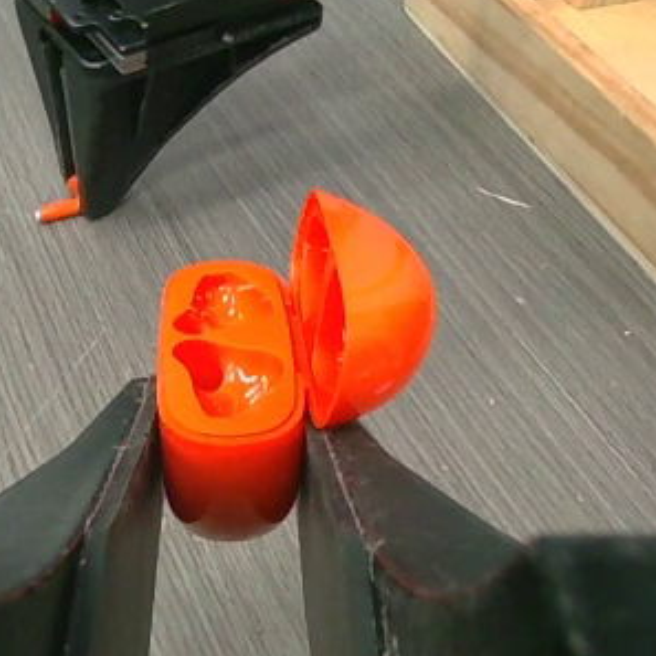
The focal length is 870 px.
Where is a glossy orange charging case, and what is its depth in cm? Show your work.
Pixel: (261, 354)
Opposite edges: (163, 467), (386, 224)
Size in the image = sqrt((386 - 163)^2 + (467 - 224)^2) = 330 px
Physical size ≈ 4.6 cm
Distance = focal length * physical size / size in the image = 870 * 4.6 / 330 = 12.1 cm
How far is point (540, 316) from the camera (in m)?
0.340
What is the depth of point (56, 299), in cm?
32.8
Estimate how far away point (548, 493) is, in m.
0.287
